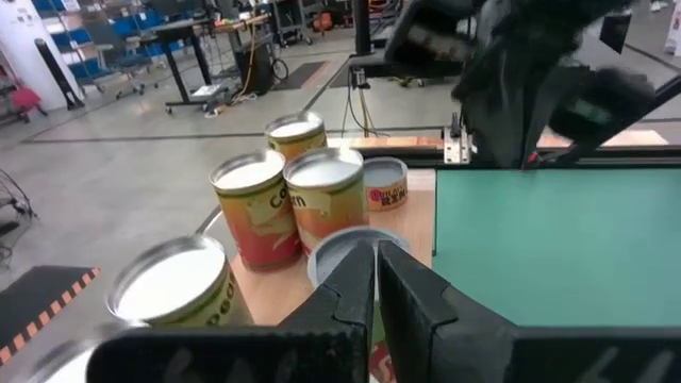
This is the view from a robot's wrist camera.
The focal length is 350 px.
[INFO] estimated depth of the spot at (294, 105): 377.8 centimeters
